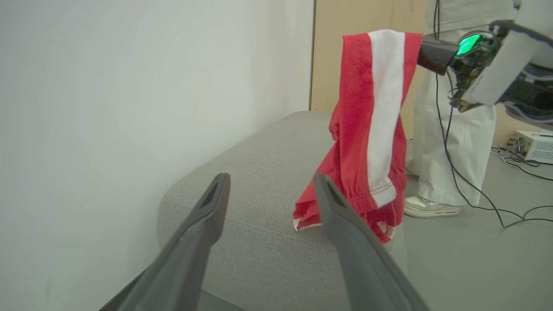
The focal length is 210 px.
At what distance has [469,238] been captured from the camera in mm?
730

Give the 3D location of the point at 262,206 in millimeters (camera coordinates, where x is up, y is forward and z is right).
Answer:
(-113, 417, -27)

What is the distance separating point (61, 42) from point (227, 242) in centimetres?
48.0

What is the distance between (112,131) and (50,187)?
15.9cm

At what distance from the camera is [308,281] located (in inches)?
13.41

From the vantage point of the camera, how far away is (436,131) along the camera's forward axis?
787 mm

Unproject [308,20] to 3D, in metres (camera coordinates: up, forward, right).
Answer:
(0.908, 1.480, 0.230)

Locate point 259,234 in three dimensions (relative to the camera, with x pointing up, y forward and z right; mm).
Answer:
(-155, 383, -31)

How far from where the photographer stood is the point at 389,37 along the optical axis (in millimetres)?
214

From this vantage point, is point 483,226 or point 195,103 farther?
point 483,226

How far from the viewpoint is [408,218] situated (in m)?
0.839

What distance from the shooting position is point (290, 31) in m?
1.253

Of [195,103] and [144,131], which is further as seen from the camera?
[195,103]

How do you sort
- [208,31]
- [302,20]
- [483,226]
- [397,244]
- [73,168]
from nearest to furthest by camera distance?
[397,244], [73,168], [208,31], [483,226], [302,20]

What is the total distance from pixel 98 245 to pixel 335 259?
21.65 inches

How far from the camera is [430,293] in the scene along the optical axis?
54.6cm

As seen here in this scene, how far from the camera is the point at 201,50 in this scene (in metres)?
0.660

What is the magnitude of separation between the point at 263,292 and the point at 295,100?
1.365 m

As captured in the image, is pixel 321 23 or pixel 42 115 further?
pixel 321 23

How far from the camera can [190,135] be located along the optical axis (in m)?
0.698

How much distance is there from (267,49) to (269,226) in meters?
0.917

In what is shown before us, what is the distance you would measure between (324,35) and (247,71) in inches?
36.99

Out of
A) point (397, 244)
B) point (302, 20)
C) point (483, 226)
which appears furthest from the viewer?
point (302, 20)
